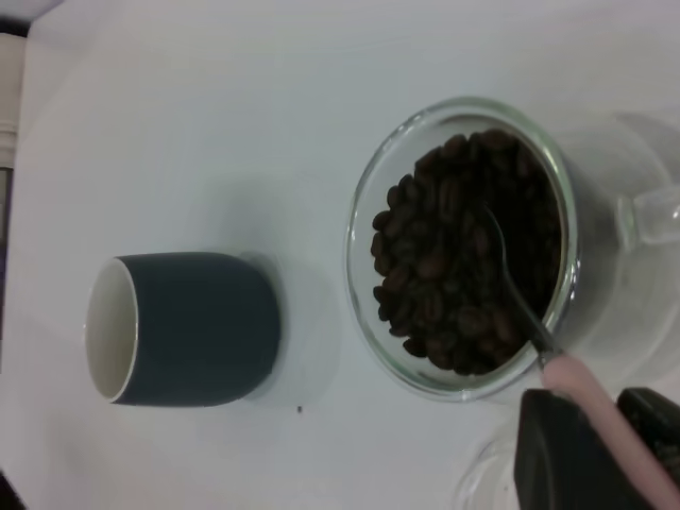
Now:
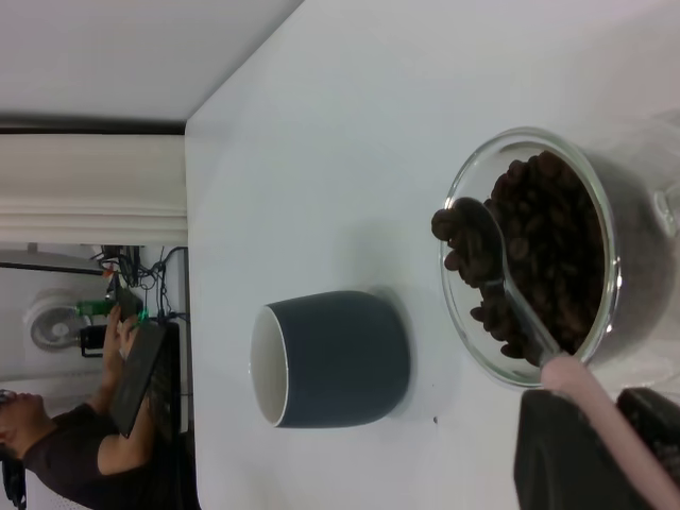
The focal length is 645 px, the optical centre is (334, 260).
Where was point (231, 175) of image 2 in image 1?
[80, 97]
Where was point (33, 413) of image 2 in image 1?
out of view
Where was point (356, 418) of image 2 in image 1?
[210, 399]
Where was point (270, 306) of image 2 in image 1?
[122, 259]
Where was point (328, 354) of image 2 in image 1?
[189, 326]
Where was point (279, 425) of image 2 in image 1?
[116, 401]
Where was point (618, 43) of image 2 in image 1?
[580, 22]
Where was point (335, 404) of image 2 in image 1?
[189, 383]
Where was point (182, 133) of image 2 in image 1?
[24, 35]
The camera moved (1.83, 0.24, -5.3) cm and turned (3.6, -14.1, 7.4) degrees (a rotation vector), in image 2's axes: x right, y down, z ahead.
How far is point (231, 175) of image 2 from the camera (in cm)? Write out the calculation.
Match in image 1: (80, 97)
Lens distortion: small
Corrected for the turn = (80, 97) rotated by (-3.6, 14.1, -7.4) degrees = (237, 170)
Disparity in x = 237 - 231 = 6 px, too small to triangulate
Depth ≈ 77.7 cm
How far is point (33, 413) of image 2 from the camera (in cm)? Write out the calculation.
Match in image 1: out of view, so can't triangulate
Depth ≈ 184.0 cm
